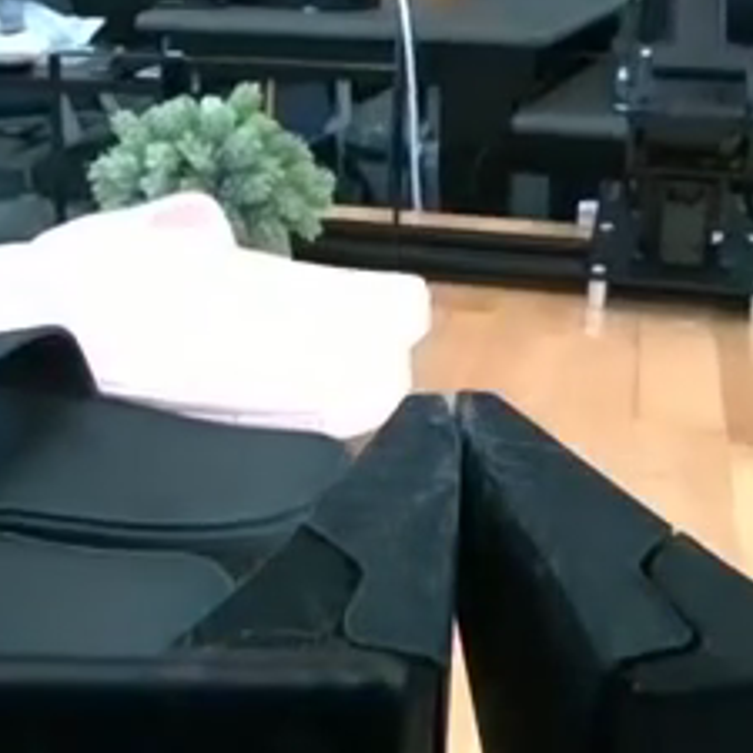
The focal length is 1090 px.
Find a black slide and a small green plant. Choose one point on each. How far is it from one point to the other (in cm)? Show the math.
Black slide: at (65, 463), depth ≈ 38.5 cm
Small green plant: at (205, 145), depth ≈ 66.3 cm
Difference across the image ≈ 14.1 cm
Depth difference = 66.3 - 38.5 = 27.8 cm
Straight-line distance = sqrt(difference across the image^2 + depth difference^2) = sqrt(14.1^2 + 27.8^2) = 31.2 cm
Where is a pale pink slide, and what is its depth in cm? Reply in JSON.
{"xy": [235, 336], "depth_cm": 50.4}
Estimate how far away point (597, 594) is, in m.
0.065
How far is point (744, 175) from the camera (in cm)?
72.7
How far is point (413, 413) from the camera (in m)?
0.096
